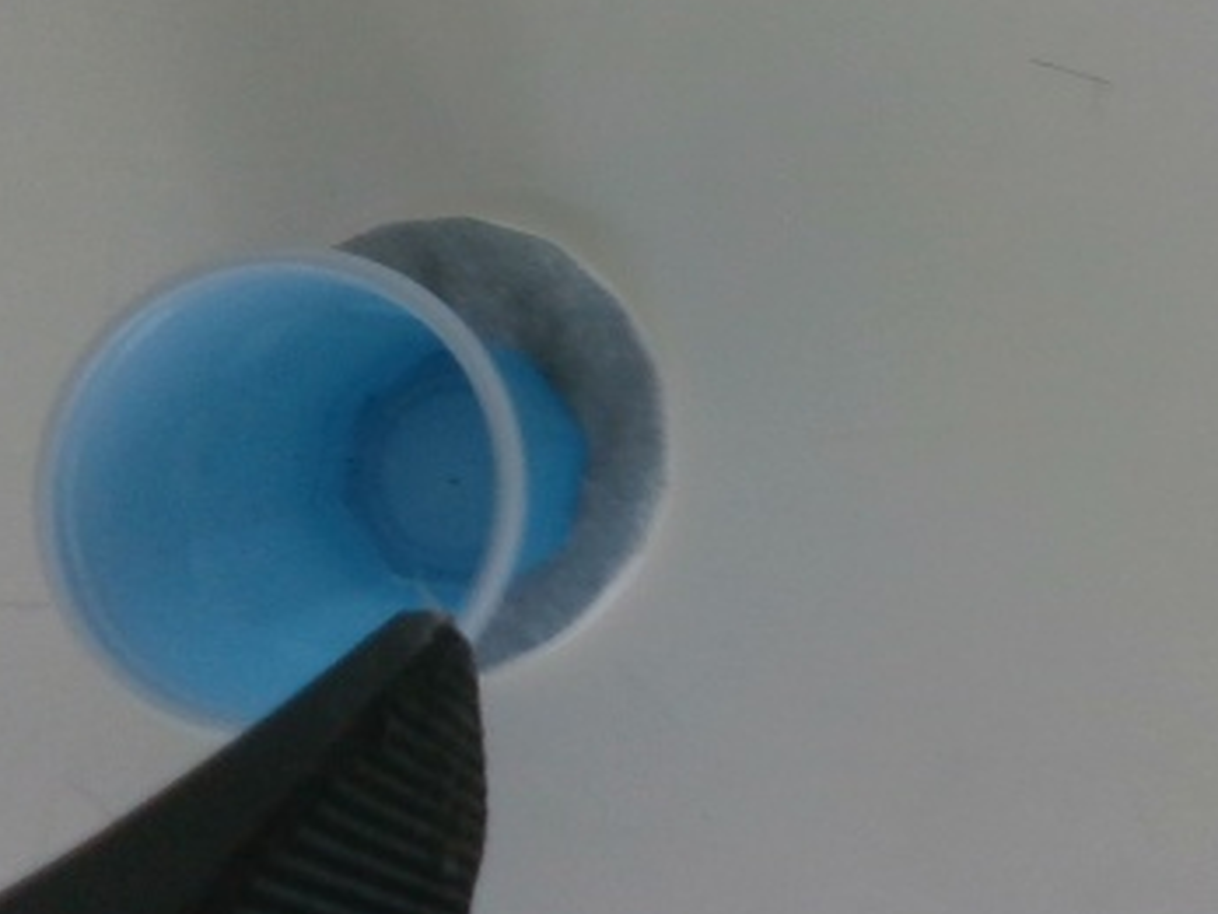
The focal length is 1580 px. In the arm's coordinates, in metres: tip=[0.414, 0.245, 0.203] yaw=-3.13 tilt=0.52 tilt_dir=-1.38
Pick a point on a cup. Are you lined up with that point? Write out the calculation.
Cup: pixel (316, 460)
Spot straight below the gripper: (988, 644)
Error right in the image ≈ -0.124 m
Error up in the image ≈ 0.033 m
Image right, in the arm's axes = (cos(yaw), sin(yaw)) = (cos(-3.13), sin(-3.13)) = (-1.000, -0.012)
Image up, in the arm's axes = (-sin(yaw), cos(yaw)) = (0.012, -1.000)
Move = error right × image right + error up × image up = -0.124 × (-1.000, -0.012) + 0.033 × (0.012, -1.000) = (0.124, -0.032) m
Target = tip + move = (0.414, 0.245) + (0.124, -0.032) = (0.538, 0.213) m
Length of the move = √(0.124² + (-0.032)²) = 0.128 m
Lined up (within 0.02 m)? 0.128 ≥ 0.02, so no
